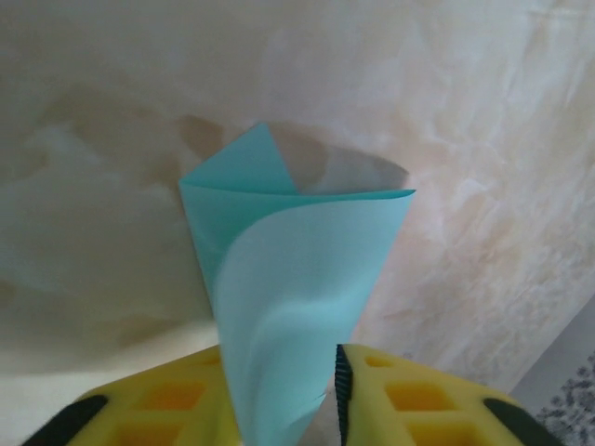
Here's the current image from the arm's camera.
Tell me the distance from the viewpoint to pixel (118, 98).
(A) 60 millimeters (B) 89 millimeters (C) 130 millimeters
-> (A) 60 millimeters
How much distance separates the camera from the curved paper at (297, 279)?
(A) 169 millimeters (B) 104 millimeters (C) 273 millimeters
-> (B) 104 millimeters
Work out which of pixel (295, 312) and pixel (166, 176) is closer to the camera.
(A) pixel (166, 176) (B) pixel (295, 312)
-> (A) pixel (166, 176)
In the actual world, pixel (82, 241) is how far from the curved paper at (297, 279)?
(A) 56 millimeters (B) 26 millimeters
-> (A) 56 millimeters
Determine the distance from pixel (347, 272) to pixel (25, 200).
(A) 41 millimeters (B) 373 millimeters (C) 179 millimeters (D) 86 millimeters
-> (D) 86 millimeters
